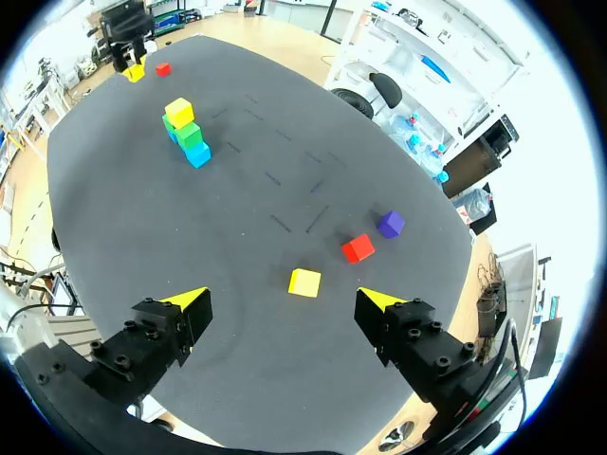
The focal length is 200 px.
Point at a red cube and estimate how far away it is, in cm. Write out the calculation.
Pixel: (358, 248)
Opposite edges: (345, 255), (371, 243)
Span in pixels = sqrt((371 - 345)^2 + (255 - 243)^2) = 29 px
Actual span ≈ 4.1 cm
Distance from the camera = focal length * actual span / span in pixels = 200 * 4.1 / 29 = 28.3 cm
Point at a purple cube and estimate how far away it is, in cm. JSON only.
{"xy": [391, 224], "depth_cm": 28.3}
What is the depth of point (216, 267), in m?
0.245
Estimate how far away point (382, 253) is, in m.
0.300
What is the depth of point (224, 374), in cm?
19.7
